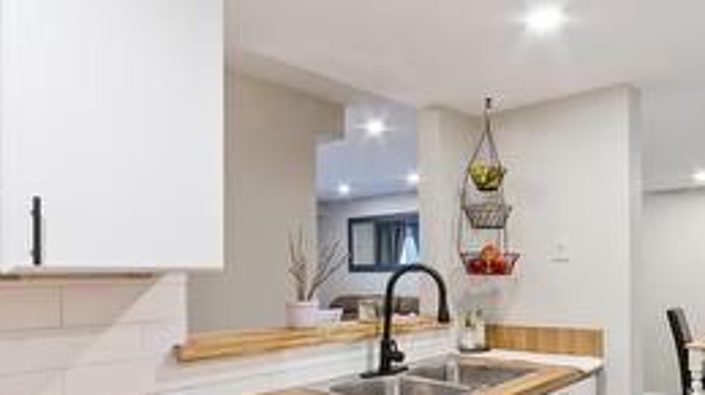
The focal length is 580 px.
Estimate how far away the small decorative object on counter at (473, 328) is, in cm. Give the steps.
Edge pixels: (473, 309), (473, 352)
True size: about 21.0 cm
Size in the image = 352 - 309 = 43 px
Depth = focal length * true size / size in the image = 580 * 21.0 / 43 = 283.3 cm
